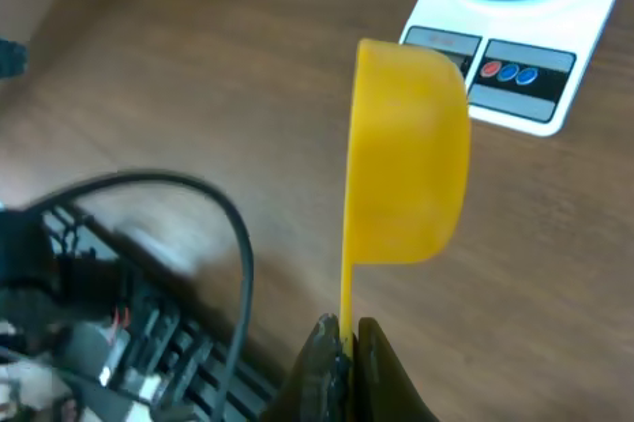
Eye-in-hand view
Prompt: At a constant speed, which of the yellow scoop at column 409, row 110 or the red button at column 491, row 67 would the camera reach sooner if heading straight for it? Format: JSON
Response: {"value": "the yellow scoop"}

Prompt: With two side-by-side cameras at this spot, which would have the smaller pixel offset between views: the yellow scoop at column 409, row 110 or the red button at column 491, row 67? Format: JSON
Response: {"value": "the red button"}

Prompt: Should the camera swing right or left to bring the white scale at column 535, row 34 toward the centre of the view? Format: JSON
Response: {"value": "right"}

